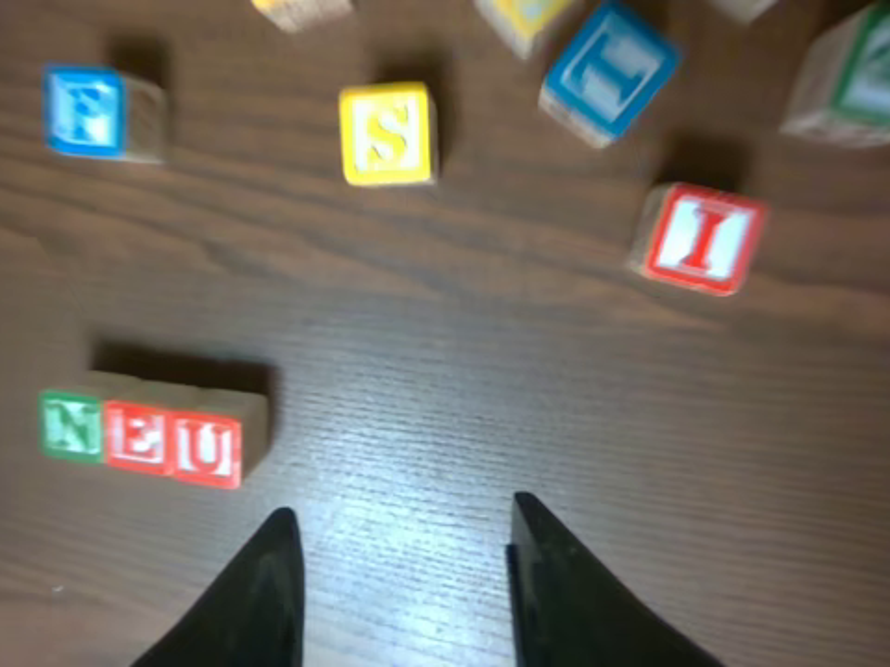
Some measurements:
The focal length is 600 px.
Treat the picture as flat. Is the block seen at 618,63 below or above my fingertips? above
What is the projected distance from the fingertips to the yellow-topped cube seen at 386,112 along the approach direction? 14.2 centimetres
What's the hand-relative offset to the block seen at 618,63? right 7.1 centimetres / up 6.9 centimetres / forward 13.2 centimetres
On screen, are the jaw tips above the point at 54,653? yes
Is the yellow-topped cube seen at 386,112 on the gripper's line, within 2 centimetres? no
